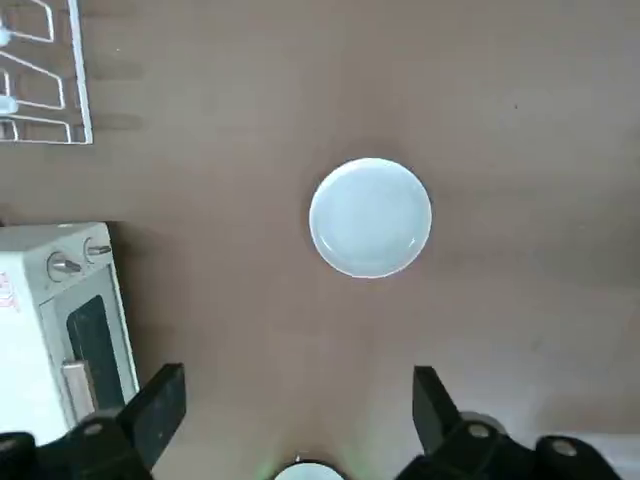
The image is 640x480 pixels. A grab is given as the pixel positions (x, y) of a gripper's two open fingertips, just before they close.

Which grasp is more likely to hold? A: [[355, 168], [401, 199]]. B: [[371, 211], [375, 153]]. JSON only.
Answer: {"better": "B", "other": "too_narrow"}

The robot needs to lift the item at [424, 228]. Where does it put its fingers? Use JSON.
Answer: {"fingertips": [[375, 216], [432, 205]]}

